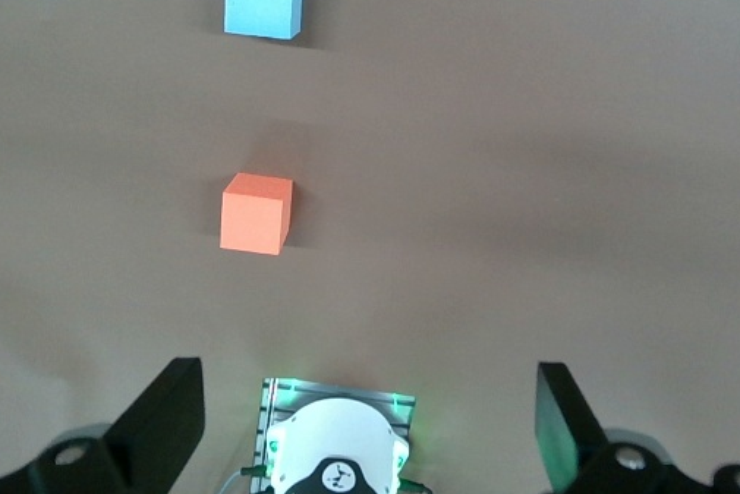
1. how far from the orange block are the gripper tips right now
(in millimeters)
About 430 mm straight-line.
